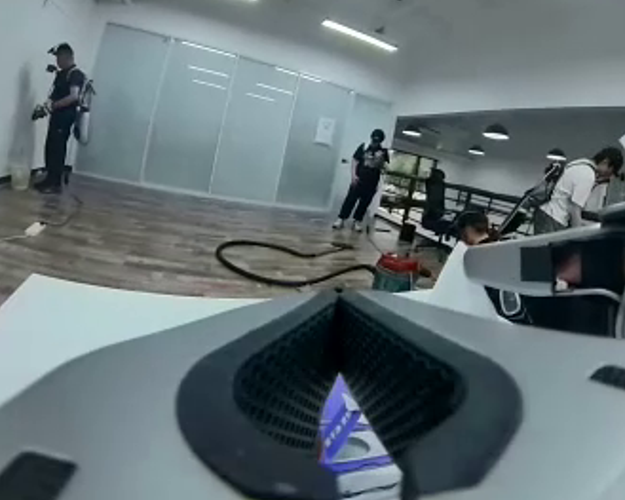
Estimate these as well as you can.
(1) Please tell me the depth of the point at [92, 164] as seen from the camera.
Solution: Approximately 143.9 inches.
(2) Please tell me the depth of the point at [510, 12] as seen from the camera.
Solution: Approximately 91.3 inches.
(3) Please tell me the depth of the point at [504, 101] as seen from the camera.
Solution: Approximately 108.9 inches.
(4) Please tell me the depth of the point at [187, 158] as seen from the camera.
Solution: Approximately 160.0 inches.
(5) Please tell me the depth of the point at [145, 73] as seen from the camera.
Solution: Approximately 133.9 inches.
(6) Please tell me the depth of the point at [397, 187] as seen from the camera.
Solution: Approximately 220.5 inches.
